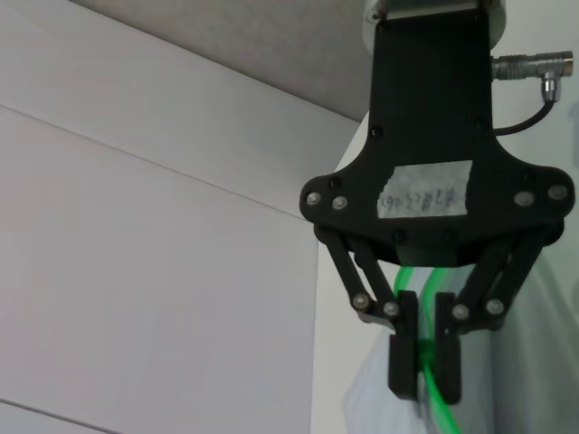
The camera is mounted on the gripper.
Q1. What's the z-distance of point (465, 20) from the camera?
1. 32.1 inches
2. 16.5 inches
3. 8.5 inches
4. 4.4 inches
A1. 3

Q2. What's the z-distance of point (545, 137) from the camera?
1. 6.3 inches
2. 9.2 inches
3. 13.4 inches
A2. 3

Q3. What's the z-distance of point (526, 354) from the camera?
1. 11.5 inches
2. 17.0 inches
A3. 1

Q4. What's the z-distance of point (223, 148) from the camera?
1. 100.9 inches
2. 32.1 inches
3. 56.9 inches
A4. 2

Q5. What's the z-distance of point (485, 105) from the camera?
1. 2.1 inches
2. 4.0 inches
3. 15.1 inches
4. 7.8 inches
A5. 4

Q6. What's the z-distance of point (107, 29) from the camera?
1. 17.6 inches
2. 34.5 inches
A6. 2

